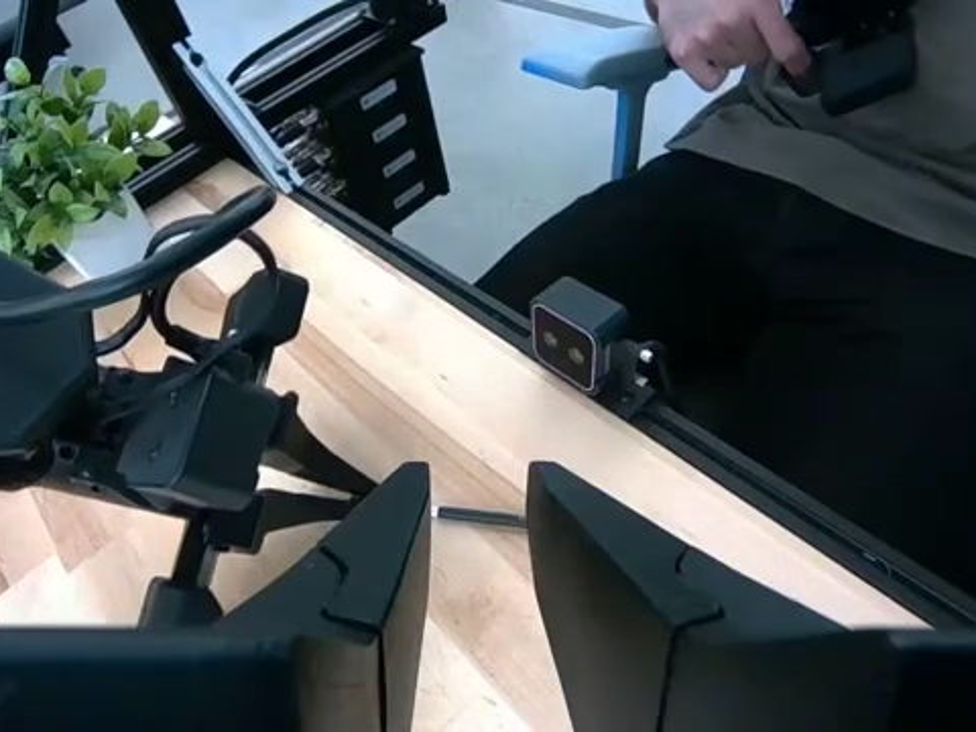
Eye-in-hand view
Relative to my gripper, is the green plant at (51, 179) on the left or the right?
Left

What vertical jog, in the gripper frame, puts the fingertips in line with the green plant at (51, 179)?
Up 2.8 cm

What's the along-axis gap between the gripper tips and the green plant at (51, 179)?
35.0 cm

